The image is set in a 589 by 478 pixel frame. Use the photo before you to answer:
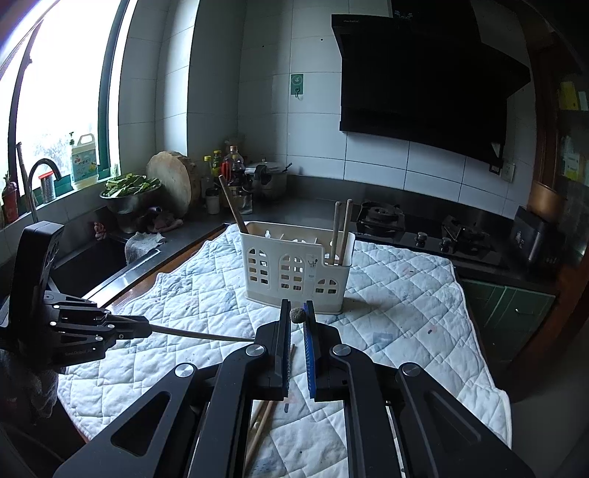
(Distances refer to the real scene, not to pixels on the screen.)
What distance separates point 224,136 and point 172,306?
103.3 cm

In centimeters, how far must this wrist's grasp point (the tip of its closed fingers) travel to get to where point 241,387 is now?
7.4

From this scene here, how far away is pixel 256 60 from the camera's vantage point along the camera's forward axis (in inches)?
38.10

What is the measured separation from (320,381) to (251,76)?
1454 millimetres

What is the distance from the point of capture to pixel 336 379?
0.067m

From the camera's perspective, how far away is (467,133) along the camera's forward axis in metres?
0.732

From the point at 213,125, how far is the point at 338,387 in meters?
1.240

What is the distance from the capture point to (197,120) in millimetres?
882

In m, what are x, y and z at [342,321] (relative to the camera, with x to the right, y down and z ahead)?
(0.090, 0.129, 0.392)

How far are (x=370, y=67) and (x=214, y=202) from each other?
0.966 metres

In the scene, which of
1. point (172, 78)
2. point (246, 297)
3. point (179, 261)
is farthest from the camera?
point (172, 78)

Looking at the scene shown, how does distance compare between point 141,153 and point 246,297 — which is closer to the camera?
point 246,297

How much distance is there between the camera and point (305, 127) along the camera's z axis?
3.561ft

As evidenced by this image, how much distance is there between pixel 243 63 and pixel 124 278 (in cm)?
131.4

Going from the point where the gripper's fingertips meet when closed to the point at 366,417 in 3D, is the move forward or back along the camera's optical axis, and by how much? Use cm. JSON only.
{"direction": "back", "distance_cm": 8.4}

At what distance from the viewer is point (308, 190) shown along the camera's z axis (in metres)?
1.204

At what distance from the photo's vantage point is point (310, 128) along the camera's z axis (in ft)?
3.538

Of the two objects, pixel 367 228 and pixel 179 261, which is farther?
pixel 367 228

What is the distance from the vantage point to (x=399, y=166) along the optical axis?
1011 mm

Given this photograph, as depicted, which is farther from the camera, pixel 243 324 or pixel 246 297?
pixel 246 297

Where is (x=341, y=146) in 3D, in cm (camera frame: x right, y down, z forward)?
(24.7, -53.8, 107.3)

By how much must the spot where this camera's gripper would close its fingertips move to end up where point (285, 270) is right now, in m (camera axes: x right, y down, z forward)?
(-0.014, -0.002, 0.251)

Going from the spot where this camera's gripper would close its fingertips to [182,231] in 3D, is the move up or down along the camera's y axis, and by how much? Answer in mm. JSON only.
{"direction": "up", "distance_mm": 108}

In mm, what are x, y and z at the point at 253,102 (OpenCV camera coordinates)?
(-234, -857, 1099)

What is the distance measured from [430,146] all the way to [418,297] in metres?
0.876

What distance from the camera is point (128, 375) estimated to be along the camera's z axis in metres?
0.242

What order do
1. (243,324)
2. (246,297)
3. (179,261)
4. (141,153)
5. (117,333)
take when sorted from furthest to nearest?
(141,153)
(179,261)
(246,297)
(243,324)
(117,333)
